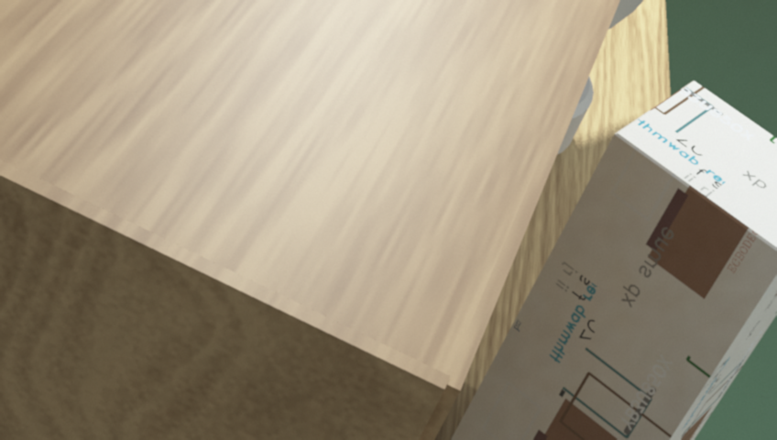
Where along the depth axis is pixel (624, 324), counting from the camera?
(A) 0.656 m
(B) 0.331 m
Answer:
A
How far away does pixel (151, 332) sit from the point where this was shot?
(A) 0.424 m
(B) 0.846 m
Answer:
A
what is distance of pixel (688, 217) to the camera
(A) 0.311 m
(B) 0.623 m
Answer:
B
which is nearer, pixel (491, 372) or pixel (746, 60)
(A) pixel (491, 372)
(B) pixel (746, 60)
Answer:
A
